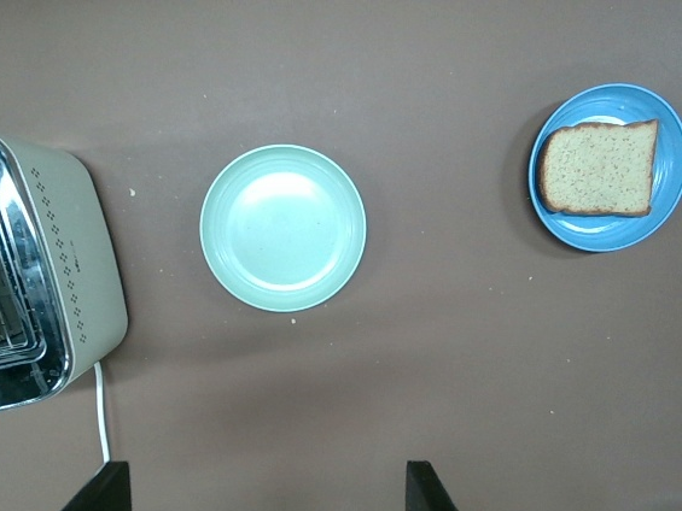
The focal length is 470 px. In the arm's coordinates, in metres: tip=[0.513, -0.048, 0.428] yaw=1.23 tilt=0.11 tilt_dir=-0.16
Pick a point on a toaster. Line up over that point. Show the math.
Toaster: at (10, 210)
Where the gripper would land: (284, 277)
Gap right in the image: about -0.227 m
Gap up in the image: about 0.092 m
Image right, in the arm's axes = (cos(yaw), sin(yaw)) = (cos(1.23), sin(1.23)) = (0.334, 0.942)
Image up, in the arm's axes = (-sin(yaw), cos(yaw)) = (-0.942, 0.334)
Move = gap right * image right + gap up * image up = -0.227 * (0.334, 0.942) + 0.092 * (-0.942, 0.334) = (-0.162, -0.183) m
New position = tip + move = (0.513, -0.048) + (-0.162, -0.183) = (0.351, -0.231) m
Length of the move = sqrt((-0.162)^2 + (-0.183)^2) = 0.244 m
Lined up before moving (within 0.02 m)? 0.244 >= 0.02, so no
